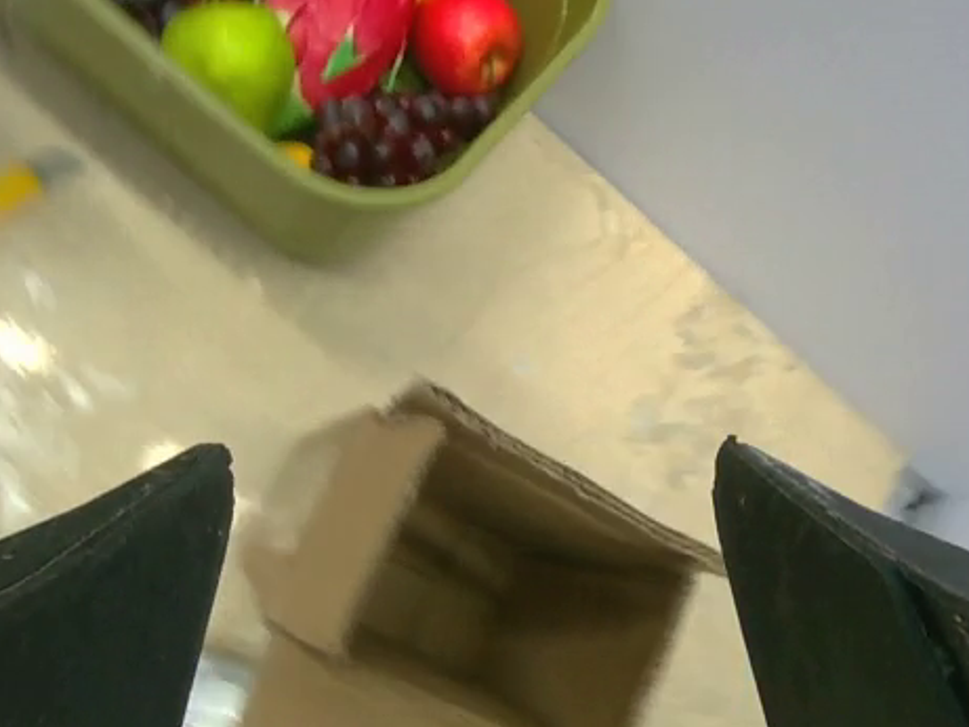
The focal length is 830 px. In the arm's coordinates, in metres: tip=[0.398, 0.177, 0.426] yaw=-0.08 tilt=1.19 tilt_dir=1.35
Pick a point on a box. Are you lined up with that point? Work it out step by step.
Box: pixel (473, 608)
Spot straight below the gripper: (320, 534)
Error right in the picture ≈ 0.137 m
Error up in the picture ≈ -0.029 m
Picture right, in the arm's axes = (cos(yaw), sin(yaw)) = (cos(-0.08), sin(-0.08)) = (0.997, -0.080)
Picture up, in the arm's axes = (-sin(yaw), cos(yaw)) = (0.080, 0.997)
Move = error right × picture right + error up × picture up = 0.137 × (0.997, -0.080) + (-0.029) × (0.080, 0.997) = (0.134, -0.040) m
Goal = tip + move = (0.398, 0.177) + (0.134, -0.040) = (0.532, 0.137) m
Distance to move = √(0.134² + (-0.040)²) = 0.140 m
Lined up (within 0.02 m)? 0.140 ≥ 0.02, so no
